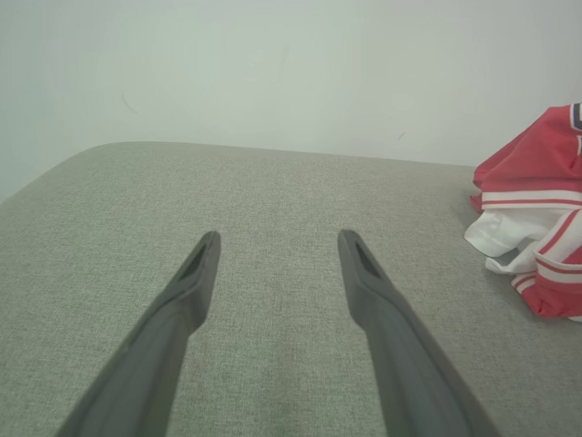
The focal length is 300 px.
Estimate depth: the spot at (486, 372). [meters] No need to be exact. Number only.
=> 0.19
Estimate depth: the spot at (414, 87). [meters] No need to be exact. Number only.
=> 0.60
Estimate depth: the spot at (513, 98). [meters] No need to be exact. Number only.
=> 0.61
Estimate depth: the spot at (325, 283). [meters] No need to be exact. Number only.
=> 0.23
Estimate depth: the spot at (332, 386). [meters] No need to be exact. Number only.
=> 0.17
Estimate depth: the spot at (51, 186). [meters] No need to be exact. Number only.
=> 0.33
